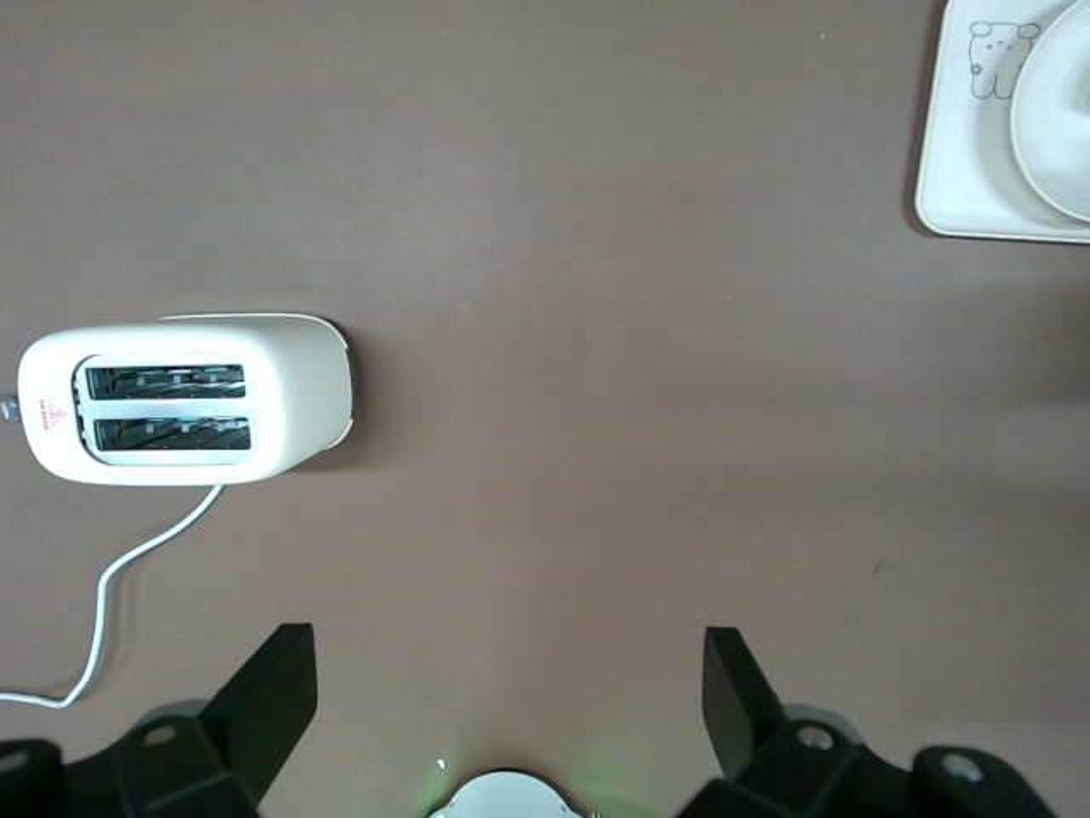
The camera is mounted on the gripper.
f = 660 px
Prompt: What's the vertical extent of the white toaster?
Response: Roughly 6.3 inches.

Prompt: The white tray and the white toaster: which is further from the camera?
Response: The white tray.

